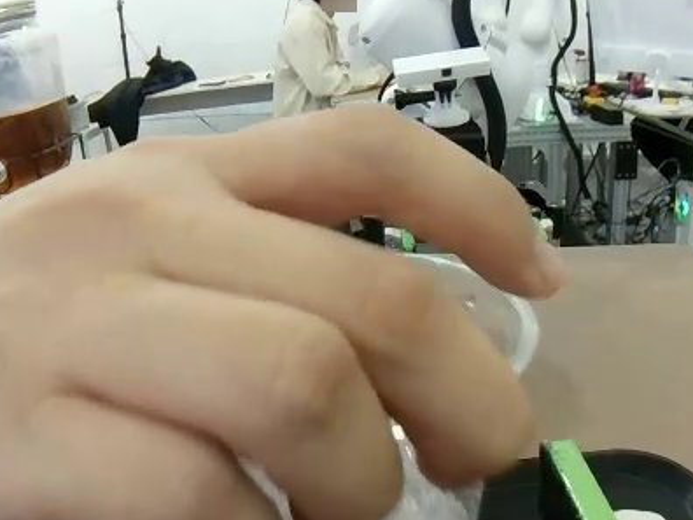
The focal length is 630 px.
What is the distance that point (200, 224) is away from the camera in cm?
10.6

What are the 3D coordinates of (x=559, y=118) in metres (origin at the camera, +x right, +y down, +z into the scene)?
(0.766, -0.523, 2.167)

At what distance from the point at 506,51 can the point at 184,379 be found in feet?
8.037

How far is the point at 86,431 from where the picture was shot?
0.308 ft

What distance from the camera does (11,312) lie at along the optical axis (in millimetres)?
101

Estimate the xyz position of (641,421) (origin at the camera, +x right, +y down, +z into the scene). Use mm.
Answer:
(230, 123, 444)

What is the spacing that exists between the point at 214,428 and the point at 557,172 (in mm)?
2335

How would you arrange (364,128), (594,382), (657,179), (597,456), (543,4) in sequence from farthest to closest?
(657,179) > (543,4) > (594,382) > (597,456) > (364,128)

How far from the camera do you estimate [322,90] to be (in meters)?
2.193

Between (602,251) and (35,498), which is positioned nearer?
(35,498)

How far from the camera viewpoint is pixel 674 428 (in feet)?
1.419

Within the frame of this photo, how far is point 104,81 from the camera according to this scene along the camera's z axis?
145.85 inches

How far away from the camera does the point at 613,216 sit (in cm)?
234.2

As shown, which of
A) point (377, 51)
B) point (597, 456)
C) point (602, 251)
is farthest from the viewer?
point (602, 251)

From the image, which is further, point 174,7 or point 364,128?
point 174,7

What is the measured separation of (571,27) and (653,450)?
81.81 inches

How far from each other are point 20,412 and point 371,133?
0.274 feet

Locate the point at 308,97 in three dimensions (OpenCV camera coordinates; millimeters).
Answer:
(-138, -592, 2238)

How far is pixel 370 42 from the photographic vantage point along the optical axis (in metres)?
0.585

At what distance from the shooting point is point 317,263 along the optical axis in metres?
0.105

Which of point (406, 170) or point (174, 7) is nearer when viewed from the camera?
point (406, 170)

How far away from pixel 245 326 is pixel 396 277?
0.089 feet

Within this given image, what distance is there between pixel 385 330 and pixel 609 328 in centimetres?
54.1
